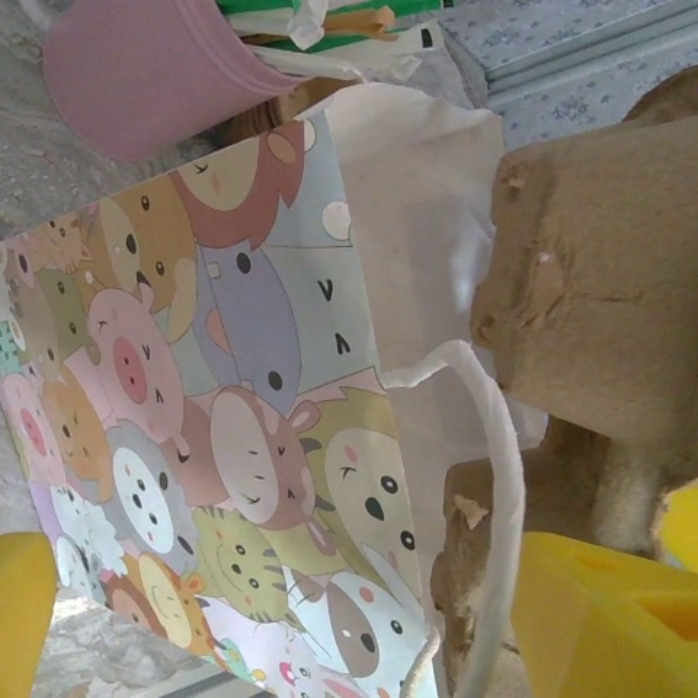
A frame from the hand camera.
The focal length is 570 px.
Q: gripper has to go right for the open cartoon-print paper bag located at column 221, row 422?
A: No
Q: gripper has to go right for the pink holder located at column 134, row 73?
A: No
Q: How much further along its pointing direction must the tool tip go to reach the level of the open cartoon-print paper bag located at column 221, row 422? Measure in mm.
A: Around 95 mm
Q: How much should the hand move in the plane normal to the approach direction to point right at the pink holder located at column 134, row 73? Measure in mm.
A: 81 mm left, 75 mm up
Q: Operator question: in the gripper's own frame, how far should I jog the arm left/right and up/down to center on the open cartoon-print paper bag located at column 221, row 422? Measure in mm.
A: 19 mm left, 34 mm down
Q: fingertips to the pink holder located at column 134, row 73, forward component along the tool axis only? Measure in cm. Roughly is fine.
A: Around 28 cm
